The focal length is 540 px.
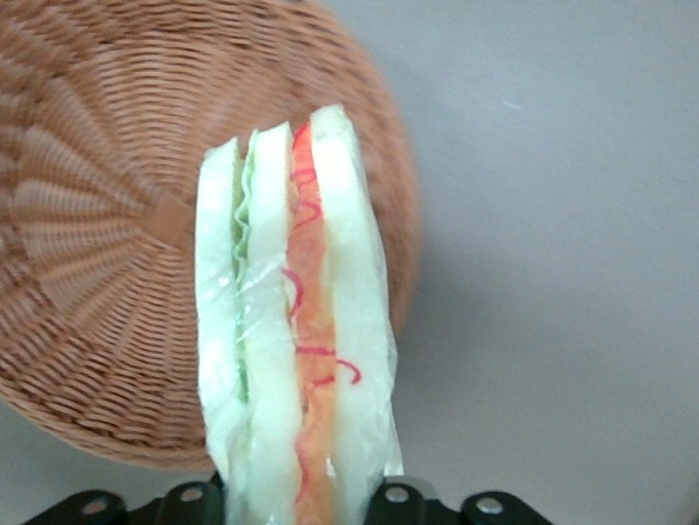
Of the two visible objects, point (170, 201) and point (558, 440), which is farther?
point (558, 440)

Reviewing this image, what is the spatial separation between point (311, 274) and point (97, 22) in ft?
0.82

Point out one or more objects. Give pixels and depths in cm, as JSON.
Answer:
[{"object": "basket", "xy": [54, 230], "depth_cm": 34.4}]

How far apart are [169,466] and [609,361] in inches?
11.05

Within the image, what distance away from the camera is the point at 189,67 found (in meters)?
0.31

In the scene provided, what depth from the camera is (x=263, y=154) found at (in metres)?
0.17

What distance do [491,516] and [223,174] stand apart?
119mm

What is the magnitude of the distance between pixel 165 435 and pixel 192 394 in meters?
0.03

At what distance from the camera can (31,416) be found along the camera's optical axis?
322mm

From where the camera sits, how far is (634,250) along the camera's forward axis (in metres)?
0.32

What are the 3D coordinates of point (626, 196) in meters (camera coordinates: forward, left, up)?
(0.316, -0.164, 0.039)

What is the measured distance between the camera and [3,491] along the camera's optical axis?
1.315 ft

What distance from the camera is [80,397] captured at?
1.099ft

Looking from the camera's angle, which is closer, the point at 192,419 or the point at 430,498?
the point at 430,498

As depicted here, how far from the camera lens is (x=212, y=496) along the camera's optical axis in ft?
0.38

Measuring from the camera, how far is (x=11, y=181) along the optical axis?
1.109ft

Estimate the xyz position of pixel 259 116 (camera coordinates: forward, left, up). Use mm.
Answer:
(313, 53, 84)

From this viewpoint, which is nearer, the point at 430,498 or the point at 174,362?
the point at 430,498
